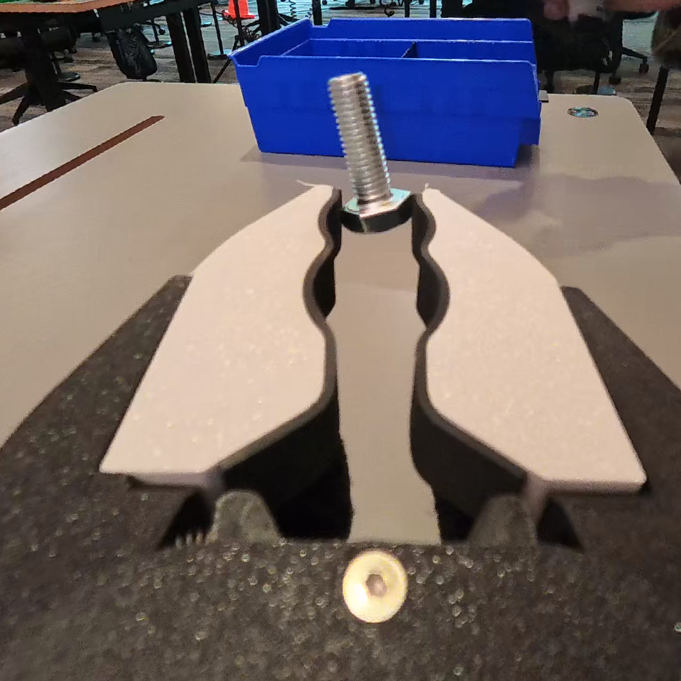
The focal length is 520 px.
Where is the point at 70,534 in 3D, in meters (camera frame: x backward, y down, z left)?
(-0.065, 0.020, 0.029)

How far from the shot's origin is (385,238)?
380 mm

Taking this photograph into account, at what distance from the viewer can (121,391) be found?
0.08 m

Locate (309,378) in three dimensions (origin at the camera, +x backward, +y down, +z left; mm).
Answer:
(-78, 4, 4)

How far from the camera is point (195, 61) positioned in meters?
3.15

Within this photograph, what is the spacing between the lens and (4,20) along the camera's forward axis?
82.51 inches

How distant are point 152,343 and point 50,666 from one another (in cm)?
4.2

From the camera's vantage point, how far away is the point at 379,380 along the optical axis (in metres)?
0.28

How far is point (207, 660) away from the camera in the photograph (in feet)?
0.17

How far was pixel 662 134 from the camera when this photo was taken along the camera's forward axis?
223.3 cm

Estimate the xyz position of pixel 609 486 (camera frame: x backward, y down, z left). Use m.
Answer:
(-0.066, 0.017, -0.033)

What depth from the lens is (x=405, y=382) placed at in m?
0.28

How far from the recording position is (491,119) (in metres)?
0.42
